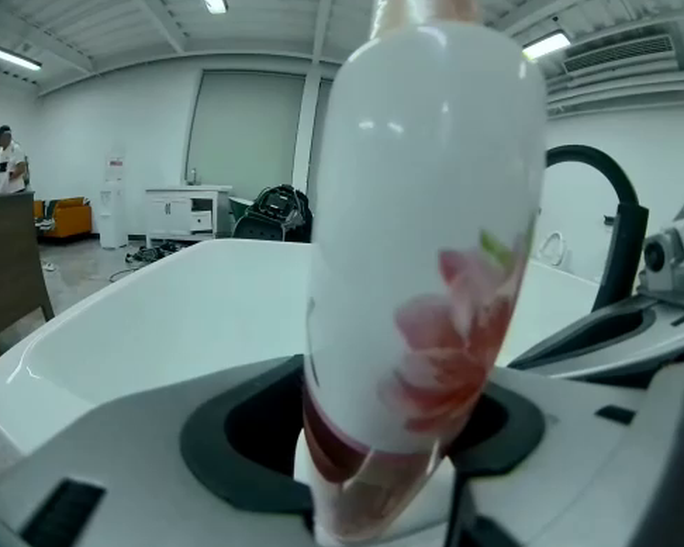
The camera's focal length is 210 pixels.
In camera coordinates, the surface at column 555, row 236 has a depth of 1.9 meters.
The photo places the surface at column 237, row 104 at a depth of 2.4 meters.
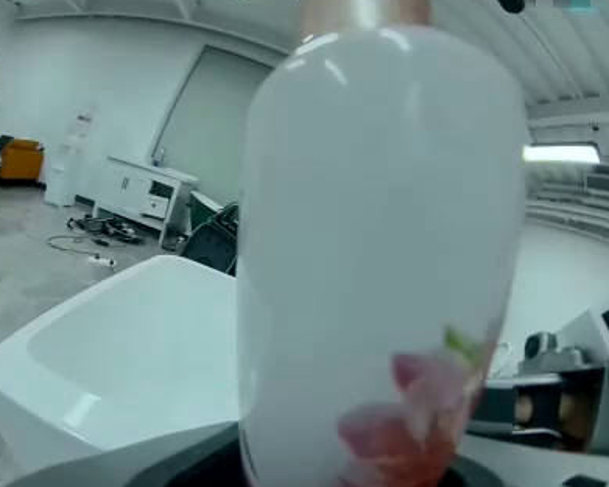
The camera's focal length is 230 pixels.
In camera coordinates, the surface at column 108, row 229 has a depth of 2.1 meters.
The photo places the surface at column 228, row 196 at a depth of 3.2 meters.
